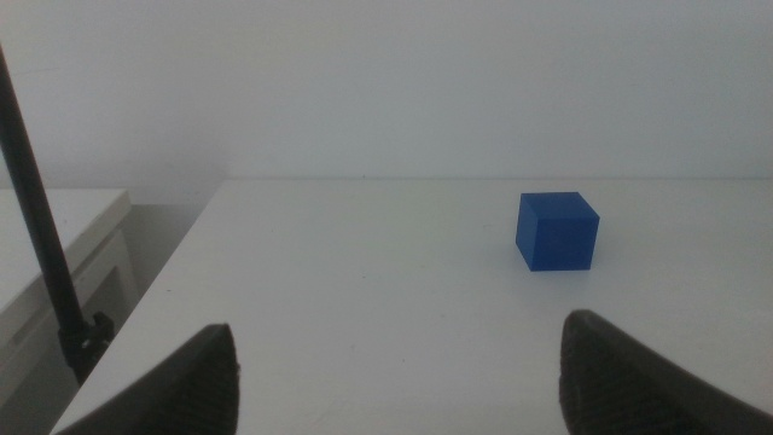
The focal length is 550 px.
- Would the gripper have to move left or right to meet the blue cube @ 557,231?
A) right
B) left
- A
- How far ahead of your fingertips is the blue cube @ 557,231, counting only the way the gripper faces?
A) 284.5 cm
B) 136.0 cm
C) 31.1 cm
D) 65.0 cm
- C
